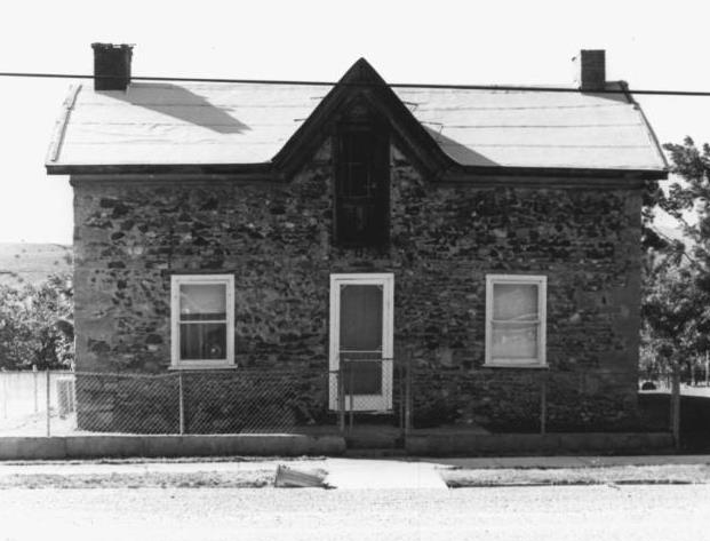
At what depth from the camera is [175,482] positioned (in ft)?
39.5

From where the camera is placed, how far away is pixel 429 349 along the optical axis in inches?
641

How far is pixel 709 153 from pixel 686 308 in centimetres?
789

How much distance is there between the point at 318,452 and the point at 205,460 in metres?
1.68

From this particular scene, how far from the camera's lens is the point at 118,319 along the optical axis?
16.1 meters

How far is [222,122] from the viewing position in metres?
17.5

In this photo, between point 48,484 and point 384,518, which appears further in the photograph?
point 48,484

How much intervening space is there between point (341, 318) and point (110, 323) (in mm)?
3859

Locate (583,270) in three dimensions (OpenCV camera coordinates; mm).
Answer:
(3940, 0, 16446)

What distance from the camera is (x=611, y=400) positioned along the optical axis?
16.5 m

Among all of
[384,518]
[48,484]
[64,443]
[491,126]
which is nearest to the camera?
[384,518]

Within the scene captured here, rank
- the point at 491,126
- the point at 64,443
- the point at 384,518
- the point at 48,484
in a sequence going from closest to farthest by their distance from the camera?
the point at 384,518 → the point at 48,484 → the point at 64,443 → the point at 491,126

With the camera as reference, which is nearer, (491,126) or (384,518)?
(384,518)

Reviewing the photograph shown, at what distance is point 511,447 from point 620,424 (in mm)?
2818

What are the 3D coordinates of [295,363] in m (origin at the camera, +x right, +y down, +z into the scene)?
(-1.00, 1.56, 16.14)

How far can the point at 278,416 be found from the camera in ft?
52.3

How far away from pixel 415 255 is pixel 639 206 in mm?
4043

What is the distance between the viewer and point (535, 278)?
53.9 ft

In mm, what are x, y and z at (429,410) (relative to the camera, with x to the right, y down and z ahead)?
(1262, 2369, 16255)

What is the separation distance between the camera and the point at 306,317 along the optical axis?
53.0 ft

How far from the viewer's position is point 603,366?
54.1 ft

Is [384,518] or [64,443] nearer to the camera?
[384,518]

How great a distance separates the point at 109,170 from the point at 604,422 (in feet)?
30.8
